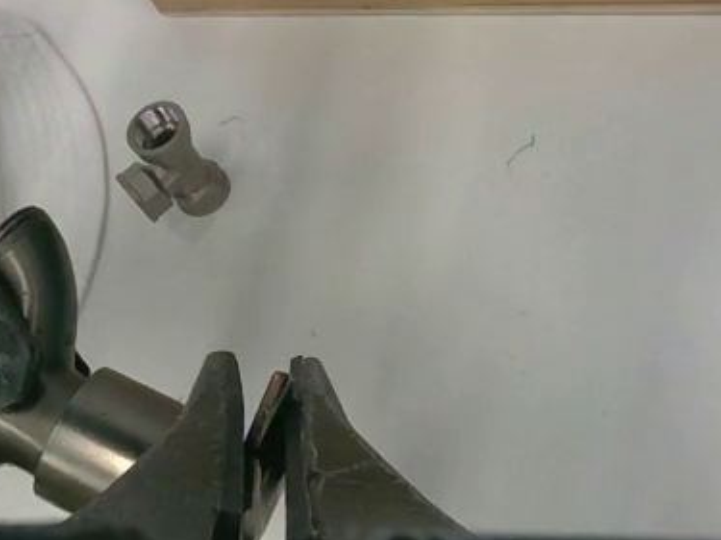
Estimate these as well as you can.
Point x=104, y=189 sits 38.7 centimeters from the camera.
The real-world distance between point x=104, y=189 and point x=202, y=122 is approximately 5.7 centimeters.
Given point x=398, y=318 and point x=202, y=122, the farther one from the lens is point x=202, y=122.
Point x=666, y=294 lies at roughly 30.5 centimeters from the camera.
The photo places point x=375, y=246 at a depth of 34.1 centimeters.
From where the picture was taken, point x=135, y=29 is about 43.4 centimeters away.
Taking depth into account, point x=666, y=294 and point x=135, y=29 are 29.5 centimeters apart.
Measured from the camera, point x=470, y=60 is 37.3 centimeters away.
